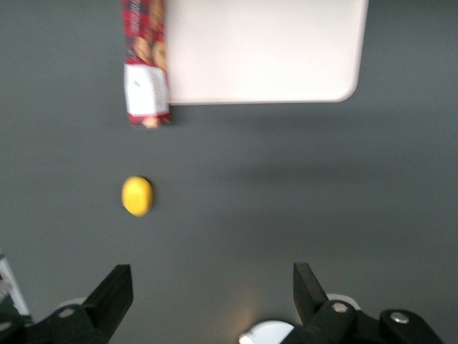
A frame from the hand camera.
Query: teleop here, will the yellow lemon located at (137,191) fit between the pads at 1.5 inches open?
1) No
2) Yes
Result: 1) No
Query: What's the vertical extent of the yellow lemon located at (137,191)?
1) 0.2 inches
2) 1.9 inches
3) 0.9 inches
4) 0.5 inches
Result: 3) 0.9 inches
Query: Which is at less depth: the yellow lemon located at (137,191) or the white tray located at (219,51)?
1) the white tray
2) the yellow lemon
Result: 1) the white tray
